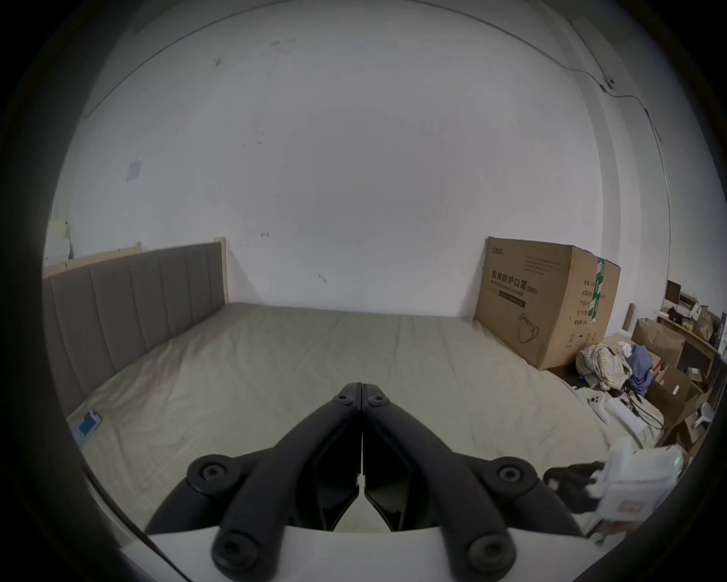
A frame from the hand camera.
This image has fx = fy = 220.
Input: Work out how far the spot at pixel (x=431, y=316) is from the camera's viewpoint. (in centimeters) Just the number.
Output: 117.9
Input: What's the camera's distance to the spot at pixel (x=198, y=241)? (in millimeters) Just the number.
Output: 1051
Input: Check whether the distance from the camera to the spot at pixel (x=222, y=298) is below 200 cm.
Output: Yes
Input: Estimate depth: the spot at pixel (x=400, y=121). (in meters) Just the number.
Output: 0.927
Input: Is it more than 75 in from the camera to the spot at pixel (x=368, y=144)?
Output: No
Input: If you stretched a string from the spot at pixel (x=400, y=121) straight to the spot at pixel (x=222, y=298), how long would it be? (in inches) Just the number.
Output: 55.2
